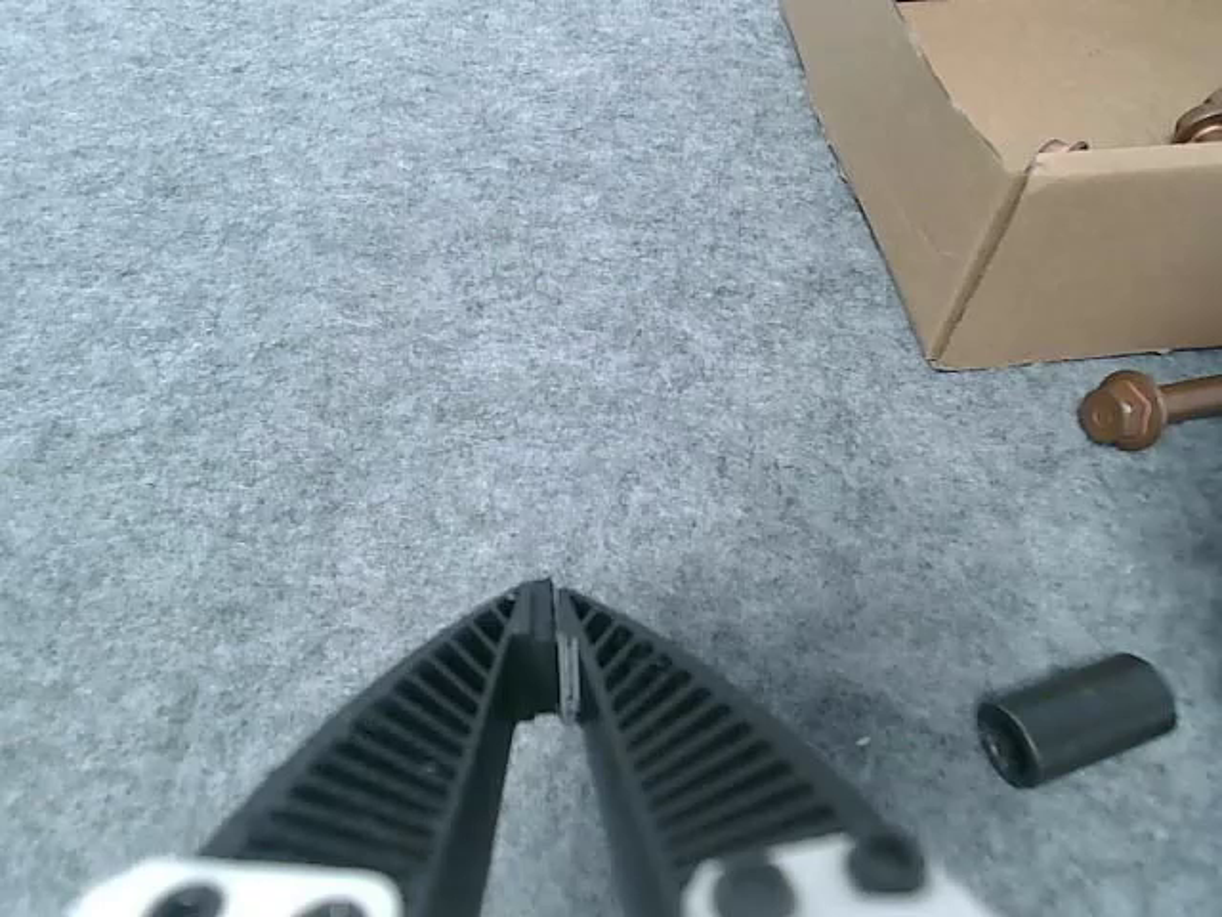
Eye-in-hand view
(1) How long is the sleeve at (1079, 717), as best you can tell?
Solution: 3.8 cm.
(2) Depth of the cardboard box at (993, 191) from the viewer?
Solution: 19.8 cm.
(3) Pick the farther one: the bolt at (1146, 405) or the sleeve at (1079, 717).
Solution: The bolt.
